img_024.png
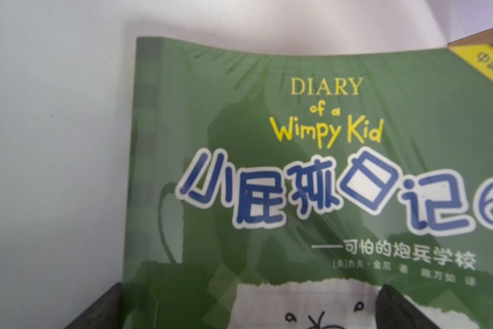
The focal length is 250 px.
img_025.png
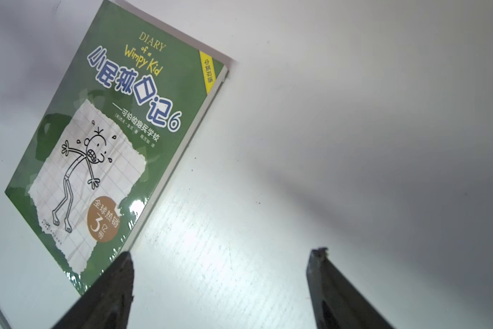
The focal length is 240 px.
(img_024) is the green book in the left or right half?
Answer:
right
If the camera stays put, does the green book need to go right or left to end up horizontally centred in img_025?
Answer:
right
